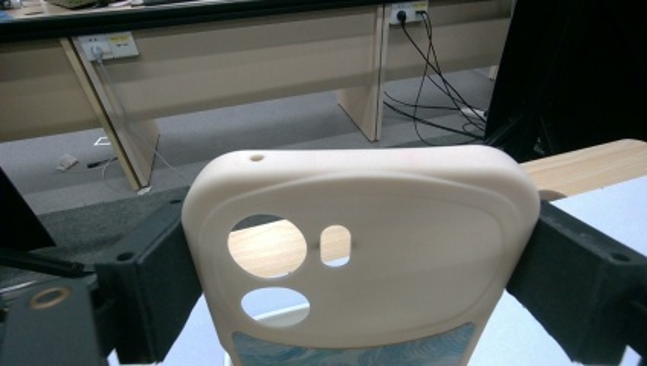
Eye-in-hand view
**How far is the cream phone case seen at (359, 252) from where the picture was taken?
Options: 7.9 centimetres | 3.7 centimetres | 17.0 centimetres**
7.9 centimetres

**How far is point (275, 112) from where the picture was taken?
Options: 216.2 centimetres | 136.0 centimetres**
216.2 centimetres

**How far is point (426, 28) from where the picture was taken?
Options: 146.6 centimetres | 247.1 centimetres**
146.6 centimetres

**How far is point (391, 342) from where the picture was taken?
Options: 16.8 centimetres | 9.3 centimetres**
9.3 centimetres

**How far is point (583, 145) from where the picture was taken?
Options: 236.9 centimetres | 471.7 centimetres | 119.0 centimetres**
119.0 centimetres

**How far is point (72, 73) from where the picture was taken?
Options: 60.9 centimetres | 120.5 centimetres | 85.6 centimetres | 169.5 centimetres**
120.5 centimetres

